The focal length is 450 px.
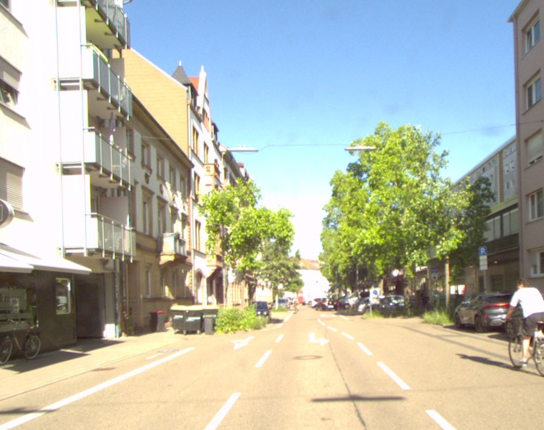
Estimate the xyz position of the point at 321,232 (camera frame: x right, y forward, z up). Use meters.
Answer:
(8.25, 72.77, -2.99)

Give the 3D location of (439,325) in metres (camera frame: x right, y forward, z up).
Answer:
(8.72, 22.09, -5.62)

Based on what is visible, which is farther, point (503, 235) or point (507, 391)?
point (503, 235)

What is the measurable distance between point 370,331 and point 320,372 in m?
11.4

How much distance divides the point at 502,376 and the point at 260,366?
554 cm

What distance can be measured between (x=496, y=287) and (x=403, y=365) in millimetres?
25208

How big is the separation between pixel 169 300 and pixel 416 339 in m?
15.1

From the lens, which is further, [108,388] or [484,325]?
[484,325]

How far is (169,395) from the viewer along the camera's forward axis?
7.98m

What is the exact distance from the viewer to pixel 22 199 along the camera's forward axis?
1412 cm

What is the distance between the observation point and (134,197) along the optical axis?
2265 centimetres

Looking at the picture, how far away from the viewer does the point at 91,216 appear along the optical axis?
18234mm

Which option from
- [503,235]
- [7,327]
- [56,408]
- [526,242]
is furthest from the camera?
[503,235]

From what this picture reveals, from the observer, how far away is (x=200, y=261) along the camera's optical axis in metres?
34.0

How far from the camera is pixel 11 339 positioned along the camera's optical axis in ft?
39.1

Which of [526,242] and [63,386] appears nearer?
[63,386]

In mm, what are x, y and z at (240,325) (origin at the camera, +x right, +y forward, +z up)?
(-1514, 22376, -5595)

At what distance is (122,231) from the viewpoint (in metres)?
17.3

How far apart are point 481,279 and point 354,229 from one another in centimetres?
1310

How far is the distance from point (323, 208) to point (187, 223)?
42929 mm

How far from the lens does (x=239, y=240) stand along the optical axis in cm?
2340

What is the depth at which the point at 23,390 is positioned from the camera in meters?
9.27

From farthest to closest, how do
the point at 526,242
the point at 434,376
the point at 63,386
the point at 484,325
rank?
the point at 526,242 > the point at 484,325 > the point at 63,386 > the point at 434,376
